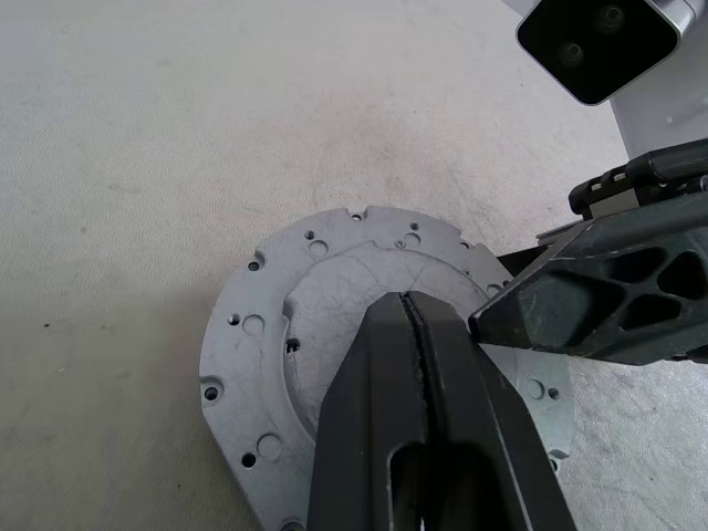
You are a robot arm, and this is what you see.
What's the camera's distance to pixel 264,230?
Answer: About 17 cm.
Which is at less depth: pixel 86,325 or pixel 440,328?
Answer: Pixel 440,328.
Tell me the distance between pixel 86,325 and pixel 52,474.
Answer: About 4 cm.
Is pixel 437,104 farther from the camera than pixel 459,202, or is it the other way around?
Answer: Pixel 437,104.
